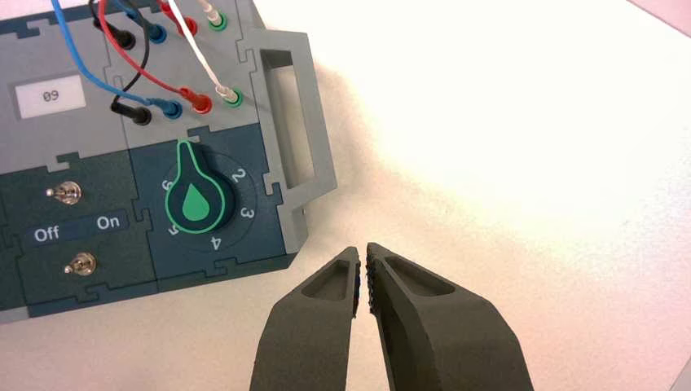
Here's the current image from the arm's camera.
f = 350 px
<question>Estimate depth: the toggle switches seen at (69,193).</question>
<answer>I'd estimate 25.3 cm.</answer>
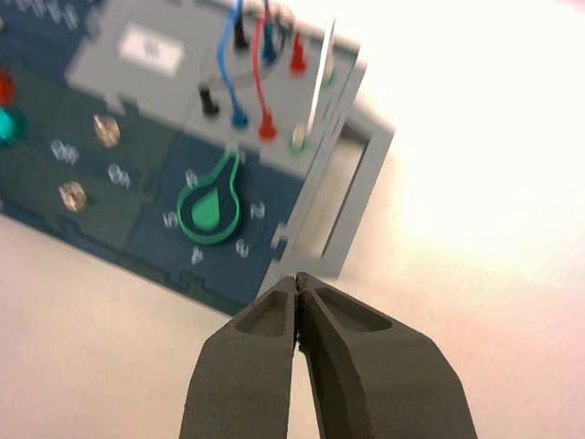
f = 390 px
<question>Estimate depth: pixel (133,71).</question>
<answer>I'd estimate 29.0 cm.</answer>
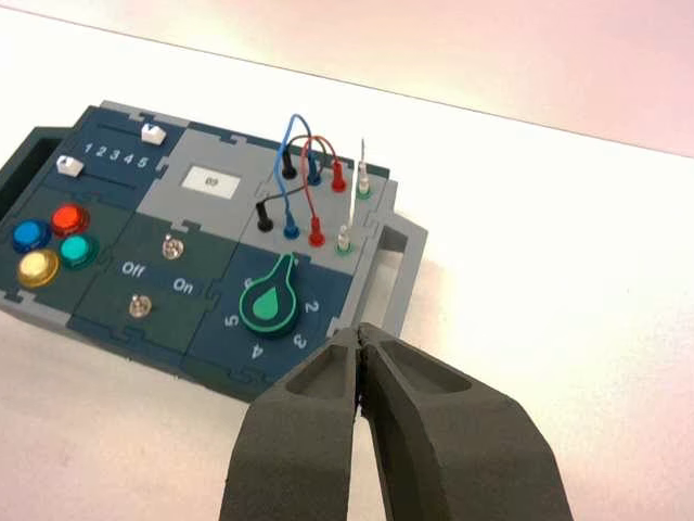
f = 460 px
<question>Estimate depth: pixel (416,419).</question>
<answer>I'd estimate 8.0 cm.</answer>
